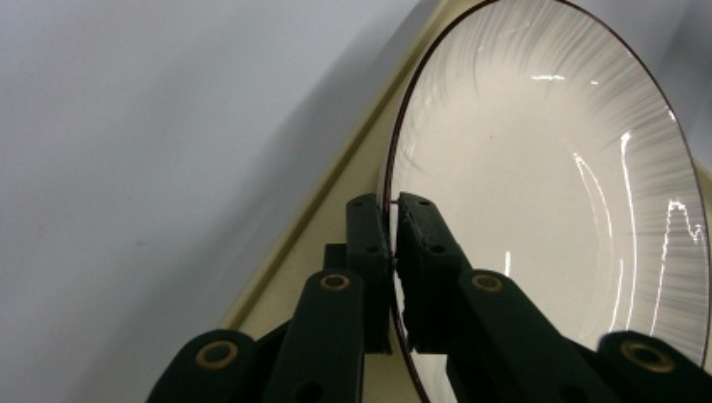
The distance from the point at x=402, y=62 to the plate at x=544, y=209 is 97 mm.
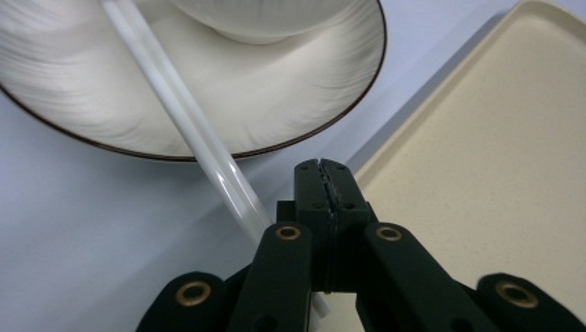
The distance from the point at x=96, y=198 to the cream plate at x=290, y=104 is 96 mm.
